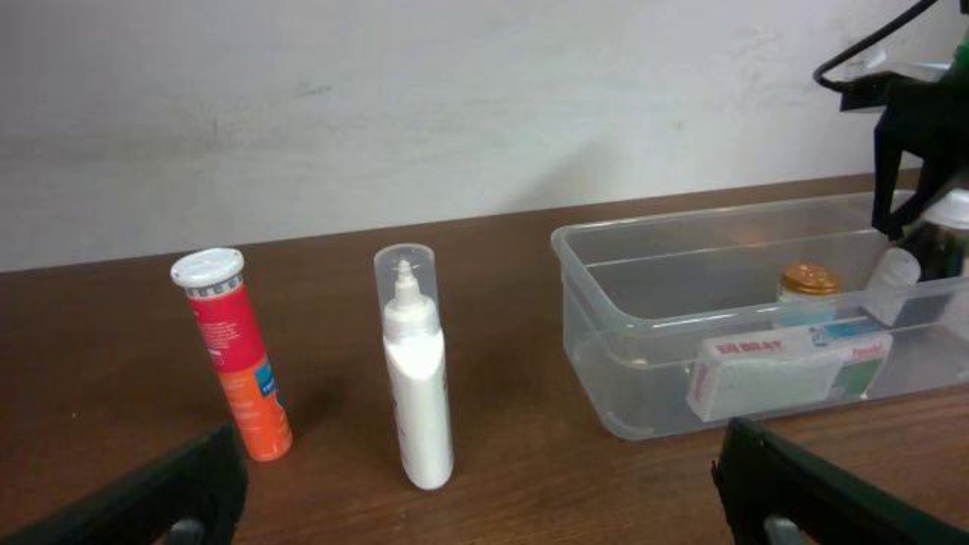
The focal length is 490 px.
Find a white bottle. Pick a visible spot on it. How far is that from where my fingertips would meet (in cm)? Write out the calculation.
Where the fingertips would meet: pixel (480, 447), depth ≈ 9.5 cm
White bottle: pixel (412, 324), depth ≈ 24.0 cm
Ahead = object depth − fingertip depth = 24.0 − 9.5 = 14.5 cm
Right of the fingertips ≈ -3.5 cm
Down from the fingertips ≈ -0.9 cm
Distance = √(ahead² + right² + down²) = √(14.5² + (-3.5)² + (-0.9)²) = 14.9 cm
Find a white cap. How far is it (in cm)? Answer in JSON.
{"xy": [206, 267], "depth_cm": 25.0}
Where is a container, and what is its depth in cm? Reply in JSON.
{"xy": [671, 274], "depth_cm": 39.6}
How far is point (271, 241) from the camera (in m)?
0.607
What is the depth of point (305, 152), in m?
0.566
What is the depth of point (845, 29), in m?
0.637
